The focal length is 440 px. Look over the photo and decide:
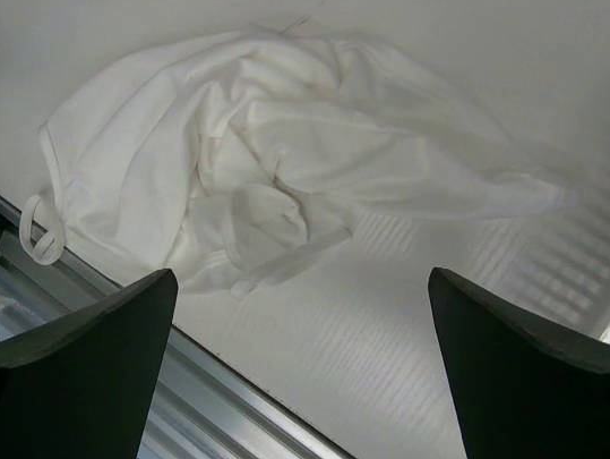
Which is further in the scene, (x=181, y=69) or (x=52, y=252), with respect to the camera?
(x=52, y=252)

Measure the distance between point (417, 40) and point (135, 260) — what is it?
0.842 feet

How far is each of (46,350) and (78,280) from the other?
12.04 inches

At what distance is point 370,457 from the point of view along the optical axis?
0.291m

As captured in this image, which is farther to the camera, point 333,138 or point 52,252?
point 52,252

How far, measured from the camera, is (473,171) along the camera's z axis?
10.77 inches

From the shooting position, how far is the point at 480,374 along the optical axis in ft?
0.356

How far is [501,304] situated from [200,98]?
237mm

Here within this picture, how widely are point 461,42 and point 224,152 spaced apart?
0.169m

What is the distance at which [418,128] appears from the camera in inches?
11.15

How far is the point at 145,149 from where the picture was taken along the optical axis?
30.6 centimetres

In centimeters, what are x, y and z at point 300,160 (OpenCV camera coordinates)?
(-0.3, -4.5, 28.6)

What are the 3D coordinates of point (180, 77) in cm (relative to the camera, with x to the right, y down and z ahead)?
(-8.6, -10.5, 30.4)

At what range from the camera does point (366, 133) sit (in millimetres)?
291

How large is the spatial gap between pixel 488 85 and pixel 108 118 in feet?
0.921

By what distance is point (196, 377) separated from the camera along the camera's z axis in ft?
1.067

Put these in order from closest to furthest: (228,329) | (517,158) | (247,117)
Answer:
1. (517,158)
2. (247,117)
3. (228,329)

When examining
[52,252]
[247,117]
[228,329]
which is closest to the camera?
[247,117]

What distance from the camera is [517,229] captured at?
267mm

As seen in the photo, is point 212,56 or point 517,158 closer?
point 517,158

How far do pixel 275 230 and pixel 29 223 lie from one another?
0.218 m

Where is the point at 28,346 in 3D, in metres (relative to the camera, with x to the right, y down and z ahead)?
(-0.053, 0.023, 0.085)

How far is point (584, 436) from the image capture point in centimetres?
6.8
